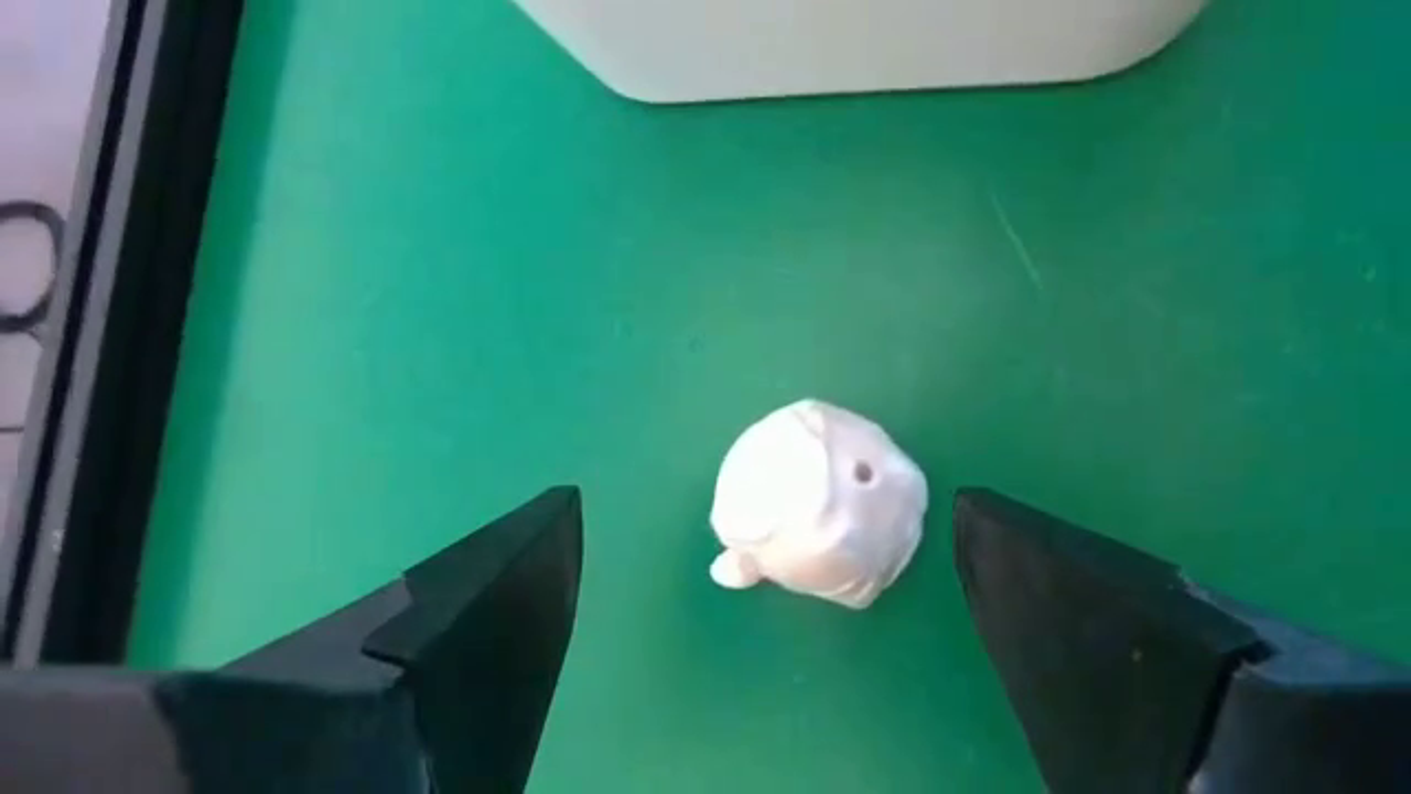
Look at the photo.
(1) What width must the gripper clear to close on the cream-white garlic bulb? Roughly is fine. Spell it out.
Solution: thirty-five millimetres
